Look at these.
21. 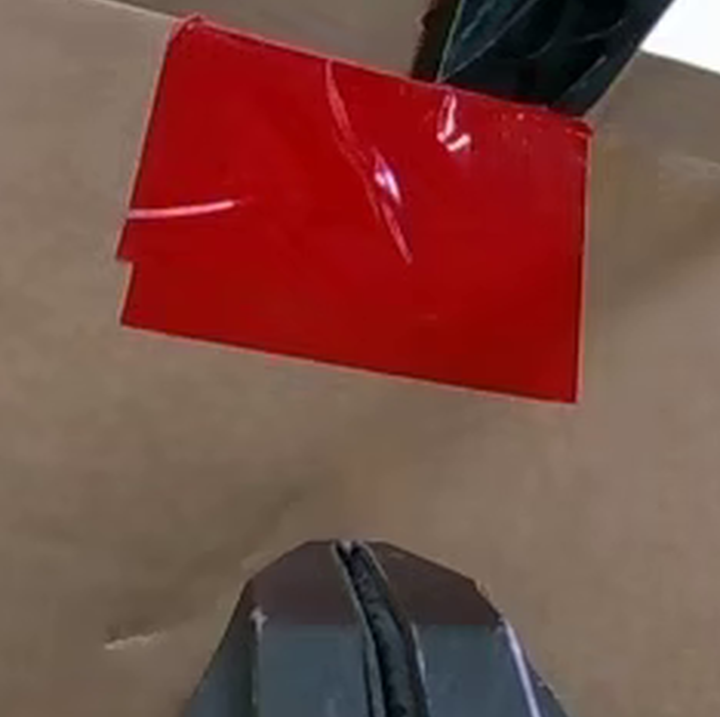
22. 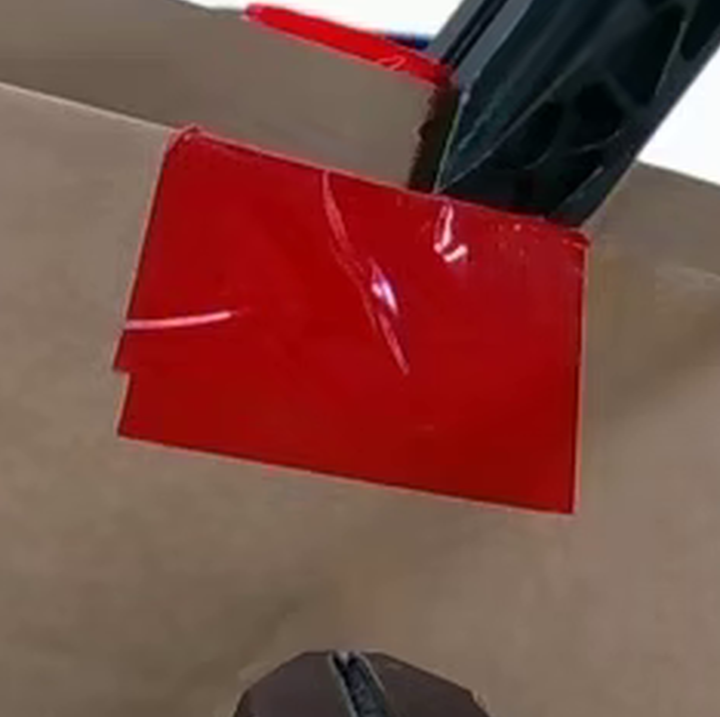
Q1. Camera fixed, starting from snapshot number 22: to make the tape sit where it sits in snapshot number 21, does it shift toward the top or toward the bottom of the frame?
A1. toward the top

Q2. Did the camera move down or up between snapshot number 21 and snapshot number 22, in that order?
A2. up

